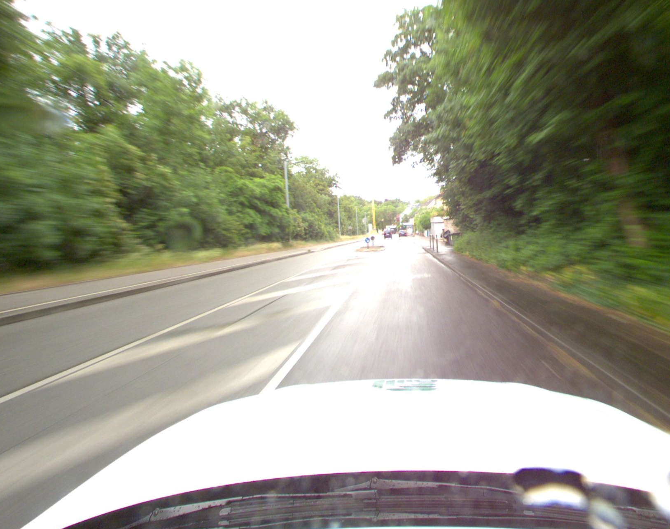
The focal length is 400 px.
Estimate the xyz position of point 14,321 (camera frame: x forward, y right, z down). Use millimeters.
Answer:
(8410, -5664, 952)

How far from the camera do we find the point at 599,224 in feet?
22.1

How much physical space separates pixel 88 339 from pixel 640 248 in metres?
8.80

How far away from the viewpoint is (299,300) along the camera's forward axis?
30.1 feet

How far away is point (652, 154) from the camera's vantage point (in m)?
6.16

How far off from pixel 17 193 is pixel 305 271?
8981 mm

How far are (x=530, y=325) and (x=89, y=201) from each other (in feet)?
49.5

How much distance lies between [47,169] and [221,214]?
33.8ft

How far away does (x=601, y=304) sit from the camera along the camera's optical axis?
602 cm

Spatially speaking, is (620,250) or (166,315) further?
(166,315)

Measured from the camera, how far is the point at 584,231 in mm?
7480

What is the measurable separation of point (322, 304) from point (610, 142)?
20.8 ft

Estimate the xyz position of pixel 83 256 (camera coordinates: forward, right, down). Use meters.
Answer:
(16.35, -8.97, -0.37)

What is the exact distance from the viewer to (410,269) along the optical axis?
15.1 m

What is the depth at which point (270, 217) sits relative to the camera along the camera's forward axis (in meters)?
35.7

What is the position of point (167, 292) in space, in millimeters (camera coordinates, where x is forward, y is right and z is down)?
(11792, -4382, 677)

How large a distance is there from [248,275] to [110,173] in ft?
31.3

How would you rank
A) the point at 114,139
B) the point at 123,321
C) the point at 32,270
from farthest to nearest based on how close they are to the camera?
the point at 114,139, the point at 32,270, the point at 123,321

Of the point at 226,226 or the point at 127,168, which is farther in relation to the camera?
the point at 226,226

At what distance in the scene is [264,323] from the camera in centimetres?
711

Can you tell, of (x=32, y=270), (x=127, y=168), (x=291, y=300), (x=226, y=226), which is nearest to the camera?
(x=291, y=300)

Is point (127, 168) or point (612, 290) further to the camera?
point (127, 168)

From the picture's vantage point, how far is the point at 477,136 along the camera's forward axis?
10.0 metres
